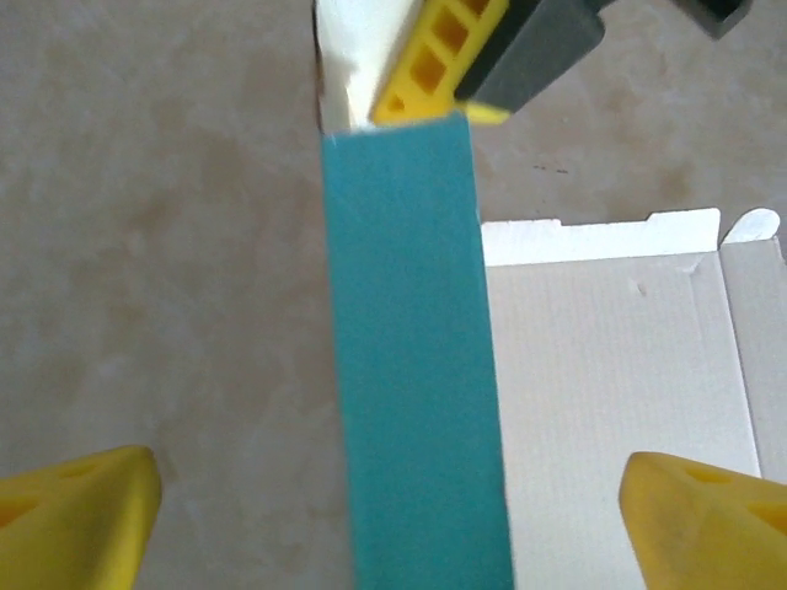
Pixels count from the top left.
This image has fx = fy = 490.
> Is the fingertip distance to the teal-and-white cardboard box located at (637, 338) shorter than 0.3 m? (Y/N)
Y
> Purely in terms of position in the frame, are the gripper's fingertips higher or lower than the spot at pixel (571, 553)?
higher
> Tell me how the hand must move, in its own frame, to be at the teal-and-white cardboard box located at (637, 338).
right by 0.133 m, then down by 0.060 m, then forward by 0.153 m
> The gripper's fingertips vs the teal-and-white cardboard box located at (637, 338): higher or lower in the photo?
lower
